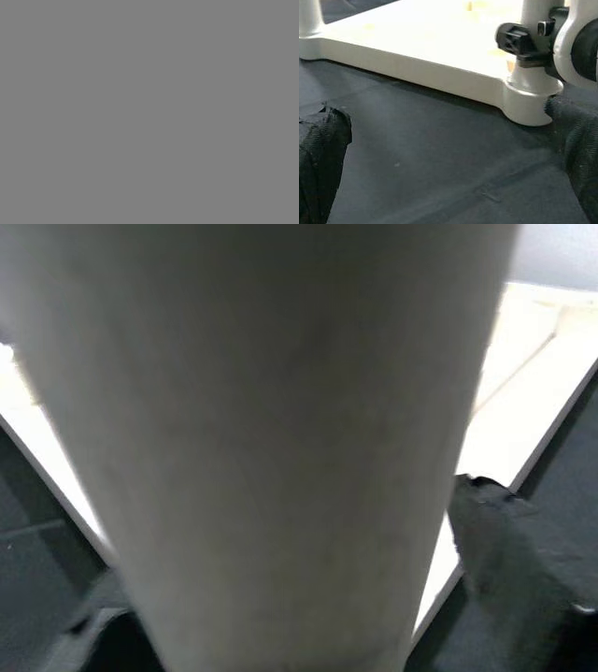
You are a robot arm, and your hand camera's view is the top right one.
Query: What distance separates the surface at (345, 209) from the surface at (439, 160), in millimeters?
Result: Roughly 79 millimeters.
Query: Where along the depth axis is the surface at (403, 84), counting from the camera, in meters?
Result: It's about 0.358 meters away.
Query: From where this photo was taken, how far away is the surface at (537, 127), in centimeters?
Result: Maybe 29.3 centimeters.
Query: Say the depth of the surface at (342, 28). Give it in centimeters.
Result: Around 44.5 centimeters.
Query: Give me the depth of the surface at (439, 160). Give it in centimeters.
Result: About 25.4 centimeters from the camera.
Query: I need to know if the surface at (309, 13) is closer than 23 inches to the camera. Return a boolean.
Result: true
